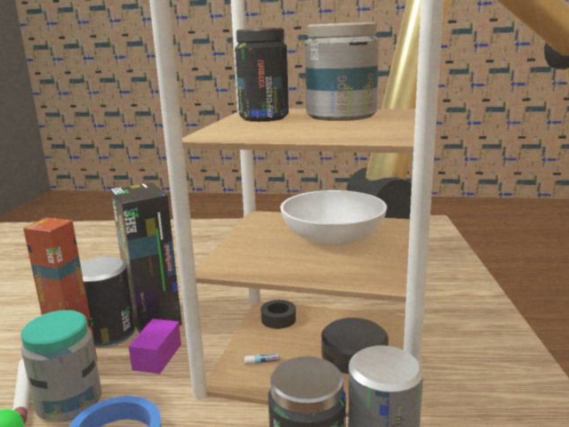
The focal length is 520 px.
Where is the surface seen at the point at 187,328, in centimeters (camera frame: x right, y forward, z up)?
(-11.0, 59.0, -13.0)

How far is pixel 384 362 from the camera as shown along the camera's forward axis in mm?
478

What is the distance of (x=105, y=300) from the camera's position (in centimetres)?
70.3

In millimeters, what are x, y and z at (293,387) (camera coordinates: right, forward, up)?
(8, 455, -151)

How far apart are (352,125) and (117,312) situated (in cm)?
40.9

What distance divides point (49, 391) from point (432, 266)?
2.133 feet

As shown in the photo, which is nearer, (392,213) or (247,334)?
(247,334)

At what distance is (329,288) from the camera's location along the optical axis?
1.775ft

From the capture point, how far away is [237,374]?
653 mm

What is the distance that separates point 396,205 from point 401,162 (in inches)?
2.87

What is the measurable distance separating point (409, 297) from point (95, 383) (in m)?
0.37

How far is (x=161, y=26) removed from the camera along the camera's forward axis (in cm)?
48.2

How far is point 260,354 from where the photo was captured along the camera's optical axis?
0.69 meters

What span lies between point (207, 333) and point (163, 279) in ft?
0.33

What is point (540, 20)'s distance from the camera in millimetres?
935

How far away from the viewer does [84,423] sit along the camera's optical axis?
1.842 feet

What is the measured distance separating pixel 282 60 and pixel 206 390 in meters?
0.40

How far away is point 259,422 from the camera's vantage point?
0.58 m

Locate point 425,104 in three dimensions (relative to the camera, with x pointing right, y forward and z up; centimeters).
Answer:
(12.0, 44.8, 9.2)
